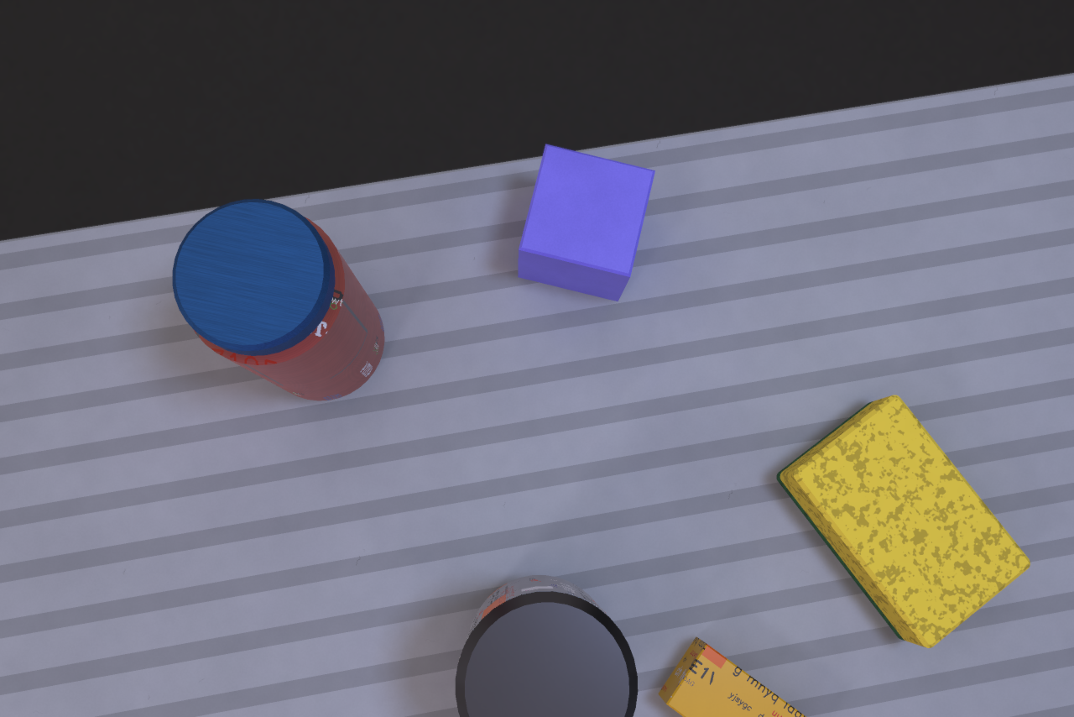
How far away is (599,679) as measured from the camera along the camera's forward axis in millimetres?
374

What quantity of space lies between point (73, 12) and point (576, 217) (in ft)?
4.140

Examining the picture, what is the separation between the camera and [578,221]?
0.461 meters

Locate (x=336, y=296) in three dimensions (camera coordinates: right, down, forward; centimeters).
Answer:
(-8.1, -2.5, 37.8)

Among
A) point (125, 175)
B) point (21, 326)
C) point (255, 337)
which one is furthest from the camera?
point (125, 175)

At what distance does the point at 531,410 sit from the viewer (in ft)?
1.646

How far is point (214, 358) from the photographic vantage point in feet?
1.647

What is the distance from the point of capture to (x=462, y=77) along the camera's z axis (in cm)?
139.8

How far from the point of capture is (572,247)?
459 mm

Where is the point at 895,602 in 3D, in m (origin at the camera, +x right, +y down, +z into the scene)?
(0.176, 0.119, 0.457)

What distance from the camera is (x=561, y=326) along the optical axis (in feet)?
1.672

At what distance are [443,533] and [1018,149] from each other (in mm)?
390

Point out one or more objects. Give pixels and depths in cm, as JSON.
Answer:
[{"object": "block", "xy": [584, 222], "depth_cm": 46.1}, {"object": "can", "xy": [544, 656], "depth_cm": 37.5}]

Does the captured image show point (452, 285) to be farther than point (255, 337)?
Yes

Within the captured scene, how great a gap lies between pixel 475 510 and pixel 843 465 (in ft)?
0.622

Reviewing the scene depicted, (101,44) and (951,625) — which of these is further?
(101,44)

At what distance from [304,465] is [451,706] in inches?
5.74

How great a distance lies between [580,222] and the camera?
46.1 cm
